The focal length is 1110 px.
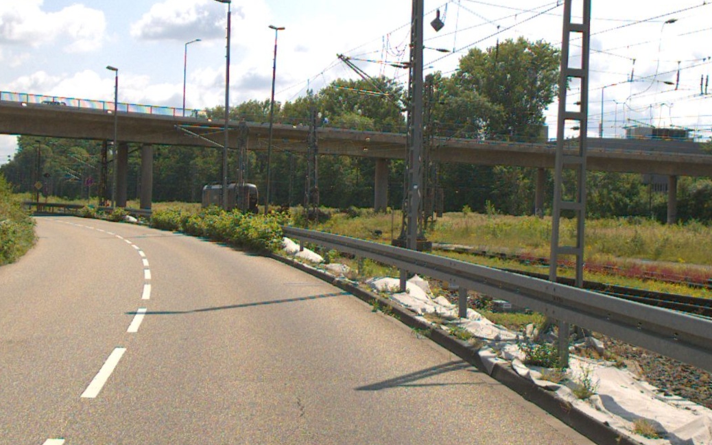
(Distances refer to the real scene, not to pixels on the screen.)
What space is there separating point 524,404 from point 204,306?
8.19 m

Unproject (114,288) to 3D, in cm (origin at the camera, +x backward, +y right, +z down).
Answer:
(-1925, -424, 110)

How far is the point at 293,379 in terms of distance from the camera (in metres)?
9.60

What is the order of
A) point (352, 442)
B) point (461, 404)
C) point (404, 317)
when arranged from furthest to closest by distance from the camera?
point (404, 317), point (461, 404), point (352, 442)

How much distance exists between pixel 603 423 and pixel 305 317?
7.62m

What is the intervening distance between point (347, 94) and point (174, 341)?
3180 centimetres

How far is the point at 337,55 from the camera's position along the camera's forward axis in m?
44.6

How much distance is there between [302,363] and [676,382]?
12.4 ft

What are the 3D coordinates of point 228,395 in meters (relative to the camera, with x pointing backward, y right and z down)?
(-8.75, -1.01, 1.30)

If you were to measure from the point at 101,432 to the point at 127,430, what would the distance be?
0.18 metres

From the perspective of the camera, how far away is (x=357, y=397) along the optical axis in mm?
8735

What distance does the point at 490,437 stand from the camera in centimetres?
742

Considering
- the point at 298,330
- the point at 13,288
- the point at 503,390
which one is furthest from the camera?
the point at 13,288

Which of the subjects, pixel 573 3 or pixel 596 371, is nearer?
pixel 596 371

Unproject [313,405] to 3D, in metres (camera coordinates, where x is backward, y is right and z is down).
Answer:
(-8.43, -0.32, 1.33)

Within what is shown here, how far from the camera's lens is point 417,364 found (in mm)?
10641

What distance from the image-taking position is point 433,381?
9.65 meters

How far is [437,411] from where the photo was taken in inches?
325

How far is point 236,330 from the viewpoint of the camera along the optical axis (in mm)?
13262

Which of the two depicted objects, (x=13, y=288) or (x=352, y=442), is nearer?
(x=352, y=442)

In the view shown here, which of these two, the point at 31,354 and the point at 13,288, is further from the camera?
the point at 13,288

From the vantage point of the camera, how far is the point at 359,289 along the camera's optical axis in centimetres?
1871

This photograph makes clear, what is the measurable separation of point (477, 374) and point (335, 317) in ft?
16.3
